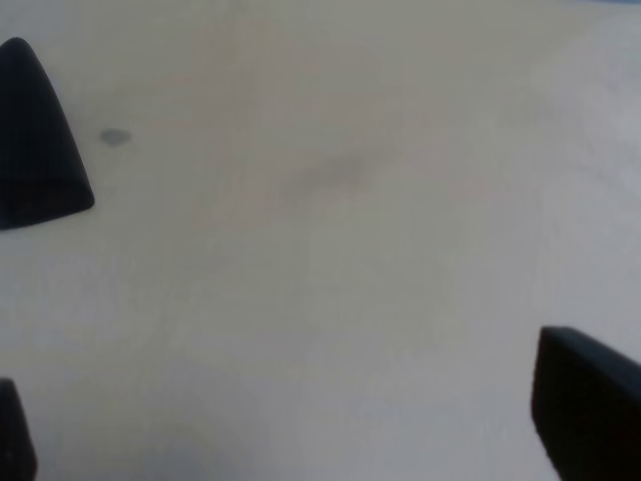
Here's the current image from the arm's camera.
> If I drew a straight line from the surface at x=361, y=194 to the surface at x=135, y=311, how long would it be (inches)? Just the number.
7.0
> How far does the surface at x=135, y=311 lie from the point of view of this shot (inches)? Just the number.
15.9
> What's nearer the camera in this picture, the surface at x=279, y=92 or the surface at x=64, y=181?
surface at x=64, y=181
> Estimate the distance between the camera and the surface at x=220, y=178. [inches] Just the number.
18.3
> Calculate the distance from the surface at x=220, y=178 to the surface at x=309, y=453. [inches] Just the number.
8.5
